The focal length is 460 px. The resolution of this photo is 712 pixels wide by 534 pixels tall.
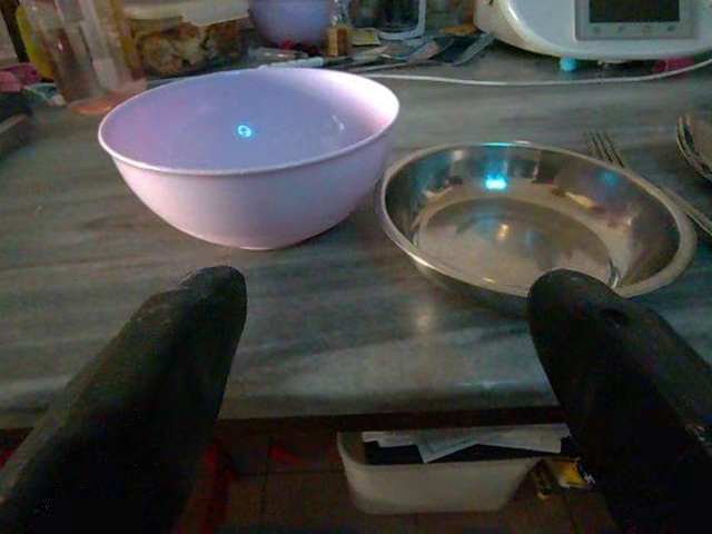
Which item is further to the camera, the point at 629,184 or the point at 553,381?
the point at 629,184

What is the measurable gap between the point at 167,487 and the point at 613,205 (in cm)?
24.5

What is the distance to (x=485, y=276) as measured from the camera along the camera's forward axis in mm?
219

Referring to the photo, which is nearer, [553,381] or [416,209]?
[553,381]

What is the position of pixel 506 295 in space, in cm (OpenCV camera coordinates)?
(5.5, 1.0, 17.0)

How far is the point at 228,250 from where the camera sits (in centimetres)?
24.3

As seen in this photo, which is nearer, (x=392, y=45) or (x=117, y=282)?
(x=117, y=282)

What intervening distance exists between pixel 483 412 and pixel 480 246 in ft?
0.296

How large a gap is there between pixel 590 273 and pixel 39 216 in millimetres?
319

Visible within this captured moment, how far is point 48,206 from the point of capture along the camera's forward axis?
0.949 feet

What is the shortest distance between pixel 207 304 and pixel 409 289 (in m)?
0.144

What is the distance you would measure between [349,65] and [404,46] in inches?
3.51

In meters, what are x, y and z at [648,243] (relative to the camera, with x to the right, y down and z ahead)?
(0.136, -0.012, 0.213)

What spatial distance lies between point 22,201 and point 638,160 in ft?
1.377

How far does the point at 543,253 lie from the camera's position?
0.757 ft

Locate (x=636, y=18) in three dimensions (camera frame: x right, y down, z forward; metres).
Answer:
(0.294, -0.266, 0.476)

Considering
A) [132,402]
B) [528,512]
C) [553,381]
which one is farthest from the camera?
[528,512]

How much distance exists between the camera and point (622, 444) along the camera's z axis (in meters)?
0.069

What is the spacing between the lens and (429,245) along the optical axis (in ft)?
0.768

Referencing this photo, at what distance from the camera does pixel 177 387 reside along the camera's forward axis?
6.7cm

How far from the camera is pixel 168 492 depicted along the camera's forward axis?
67mm

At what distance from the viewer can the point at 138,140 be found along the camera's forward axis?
0.754 ft

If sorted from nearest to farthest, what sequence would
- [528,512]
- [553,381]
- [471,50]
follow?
[553,381]
[471,50]
[528,512]
